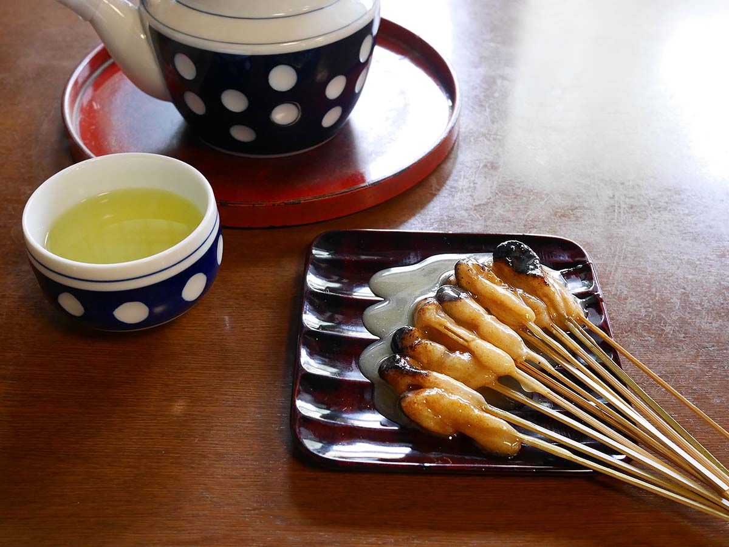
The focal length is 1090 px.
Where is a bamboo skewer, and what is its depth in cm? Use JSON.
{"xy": [607, 442], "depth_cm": 44.0}
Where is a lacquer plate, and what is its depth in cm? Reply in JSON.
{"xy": [345, 337], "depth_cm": 49.7}
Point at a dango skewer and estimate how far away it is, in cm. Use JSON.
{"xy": [488, 378], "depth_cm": 46.6}
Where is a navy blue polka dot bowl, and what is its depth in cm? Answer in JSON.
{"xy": [130, 278], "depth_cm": 46.4}
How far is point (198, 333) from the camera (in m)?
0.514
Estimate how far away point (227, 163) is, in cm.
60.0
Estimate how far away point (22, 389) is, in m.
0.486
